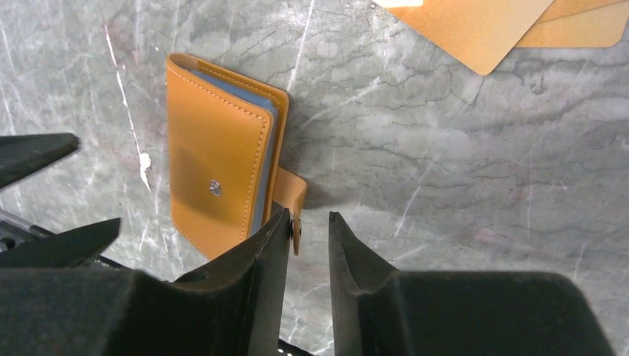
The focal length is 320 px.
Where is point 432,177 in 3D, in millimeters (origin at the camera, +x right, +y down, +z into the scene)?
(49, 0, 140)

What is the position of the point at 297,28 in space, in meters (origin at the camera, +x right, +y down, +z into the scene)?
(-0.010, -0.065, 0.142)

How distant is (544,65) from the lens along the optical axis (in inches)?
4.21

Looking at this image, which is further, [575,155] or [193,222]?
[193,222]

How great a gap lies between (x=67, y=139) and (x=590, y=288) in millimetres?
225

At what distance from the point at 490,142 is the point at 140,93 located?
0.204 metres

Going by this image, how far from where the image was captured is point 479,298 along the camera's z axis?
31mm

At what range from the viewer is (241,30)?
15.5cm

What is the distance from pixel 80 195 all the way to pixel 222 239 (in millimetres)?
216

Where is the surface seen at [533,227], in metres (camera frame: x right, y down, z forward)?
(0.086, 0.020, 0.128)

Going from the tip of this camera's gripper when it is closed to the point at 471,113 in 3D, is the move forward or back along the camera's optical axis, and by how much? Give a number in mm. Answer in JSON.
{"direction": "back", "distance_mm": 26}

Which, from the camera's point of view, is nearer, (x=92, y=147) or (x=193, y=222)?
(x=193, y=222)

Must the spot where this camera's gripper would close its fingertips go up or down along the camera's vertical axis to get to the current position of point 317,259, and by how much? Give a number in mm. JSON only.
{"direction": "down", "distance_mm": 31}

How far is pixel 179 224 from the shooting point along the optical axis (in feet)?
0.668

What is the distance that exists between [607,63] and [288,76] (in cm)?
11.8

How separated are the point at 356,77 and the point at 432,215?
0.070 m

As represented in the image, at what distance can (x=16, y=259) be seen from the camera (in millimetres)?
154

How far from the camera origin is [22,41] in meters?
0.247

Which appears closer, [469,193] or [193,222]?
[469,193]

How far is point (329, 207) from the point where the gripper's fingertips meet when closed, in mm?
25

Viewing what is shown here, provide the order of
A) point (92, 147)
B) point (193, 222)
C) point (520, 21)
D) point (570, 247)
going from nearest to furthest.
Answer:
1. point (520, 21)
2. point (570, 247)
3. point (193, 222)
4. point (92, 147)

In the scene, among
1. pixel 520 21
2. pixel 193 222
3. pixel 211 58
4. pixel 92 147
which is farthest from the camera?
pixel 92 147

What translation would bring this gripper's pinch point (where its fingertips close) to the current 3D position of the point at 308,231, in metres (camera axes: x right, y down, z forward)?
(-0.001, 0.013, 0.037)

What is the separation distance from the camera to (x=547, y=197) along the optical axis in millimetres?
122

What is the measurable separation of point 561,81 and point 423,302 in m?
0.112

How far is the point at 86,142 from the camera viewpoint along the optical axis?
261 mm

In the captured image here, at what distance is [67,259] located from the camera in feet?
0.501
